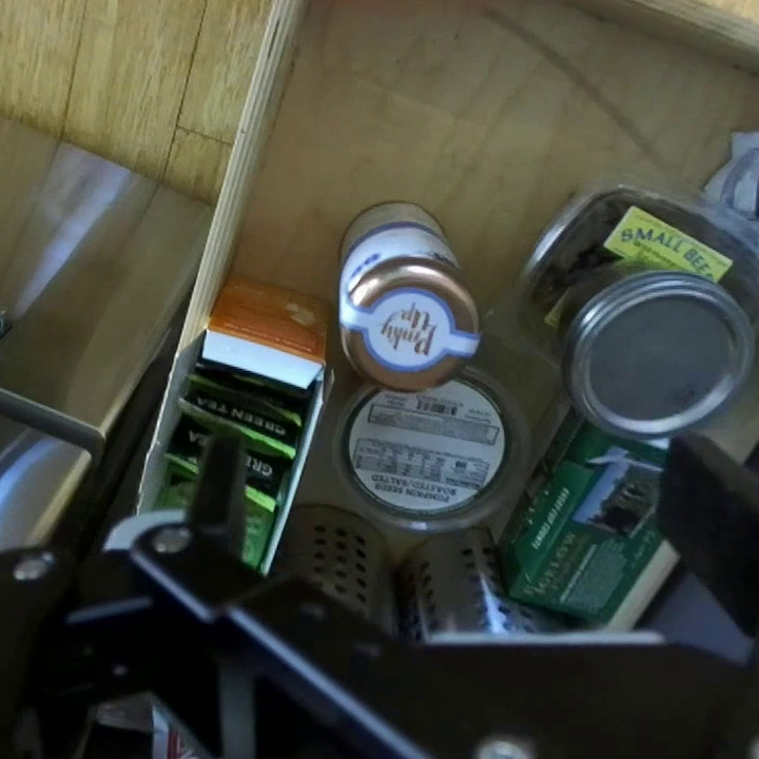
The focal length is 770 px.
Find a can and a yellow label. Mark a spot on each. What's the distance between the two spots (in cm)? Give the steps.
Can: pixel (408, 307), depth: about 35.7 cm
Yellow label: pixel (647, 240), depth: about 41.3 cm
Offset across the image: about 14.1 cm
Depth offset = 41.3 - 35.7 = 5.6 cm
Straight-line distance = sqrt(offset across the image^2 + depth offset^2) = sqrt(14.1^2 + 5.6^2) = 15.2 cm
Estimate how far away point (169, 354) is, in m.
0.579
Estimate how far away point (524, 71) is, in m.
0.440
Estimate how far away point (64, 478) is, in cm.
42.2
